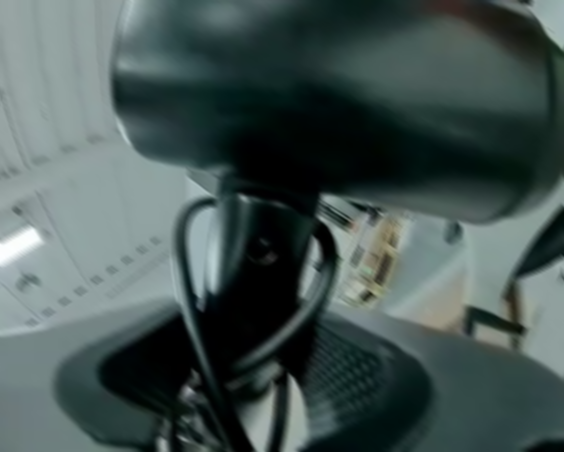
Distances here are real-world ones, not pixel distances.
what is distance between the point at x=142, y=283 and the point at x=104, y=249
~0.70 meters.
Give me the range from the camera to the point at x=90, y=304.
~2.43 meters.
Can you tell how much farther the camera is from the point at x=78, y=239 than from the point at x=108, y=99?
~0.56 meters.
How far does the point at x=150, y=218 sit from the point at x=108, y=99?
~1.63 meters.
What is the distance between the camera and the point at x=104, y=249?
~2.39 meters.
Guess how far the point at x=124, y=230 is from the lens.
~2.49 meters.
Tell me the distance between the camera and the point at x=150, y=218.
~2.77 meters.
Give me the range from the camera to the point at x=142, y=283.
~2.87 meters.
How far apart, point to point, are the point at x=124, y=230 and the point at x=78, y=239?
~0.55 meters.
